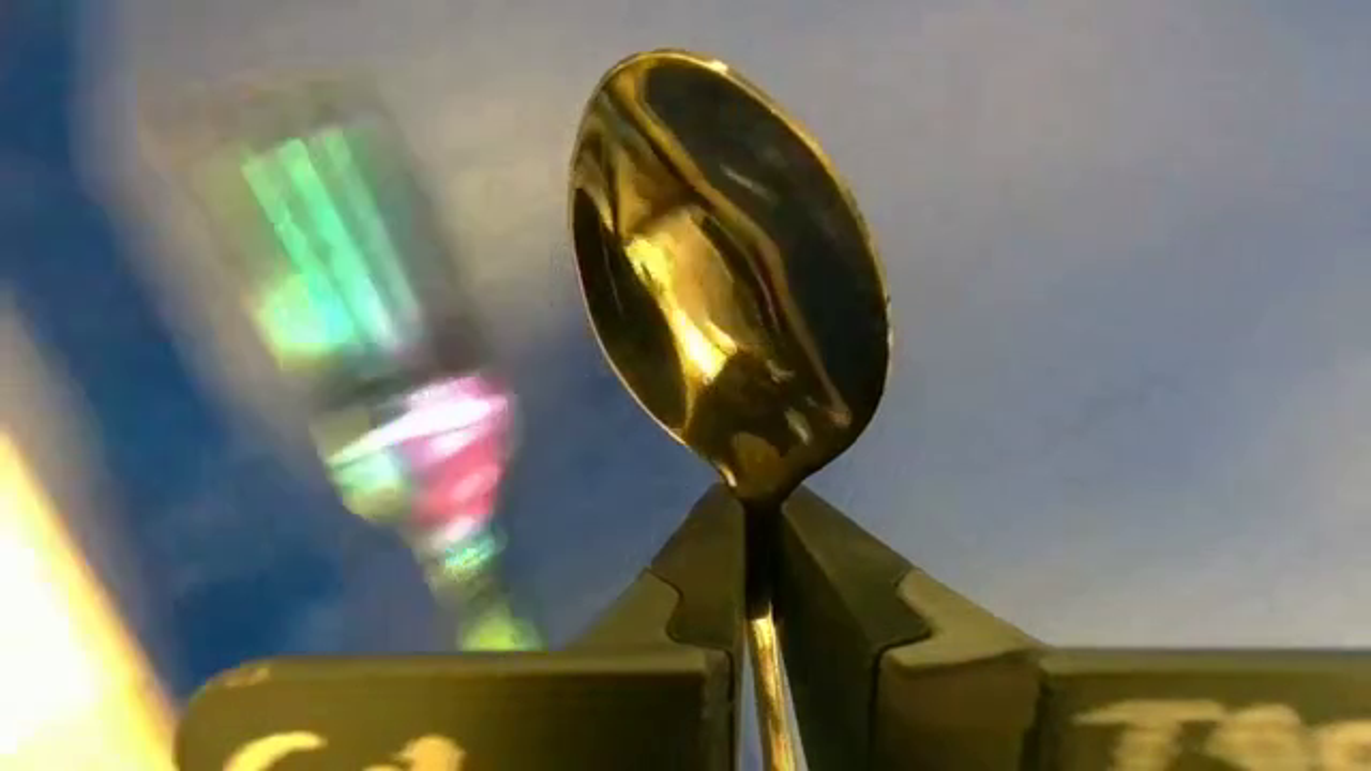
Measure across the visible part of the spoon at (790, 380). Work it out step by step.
Actual span ≈ 3.3 cm
Edges: (667, 429), (890, 341)
Span in the image = sqrt((890 - 667)^2 + (429 - 341)^2) = 240 px
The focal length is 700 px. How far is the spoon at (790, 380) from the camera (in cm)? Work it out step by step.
Depth = focal length * actual span / span in the image = 700 * 3.3 / 240 = 9.6 cm
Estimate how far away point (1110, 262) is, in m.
0.140
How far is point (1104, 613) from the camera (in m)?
0.149
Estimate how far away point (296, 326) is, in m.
0.112
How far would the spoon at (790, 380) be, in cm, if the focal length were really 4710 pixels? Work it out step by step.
Depth = focal length * actual span / span in the image = 4710 * 3.3 / 240 = 64.8 cm
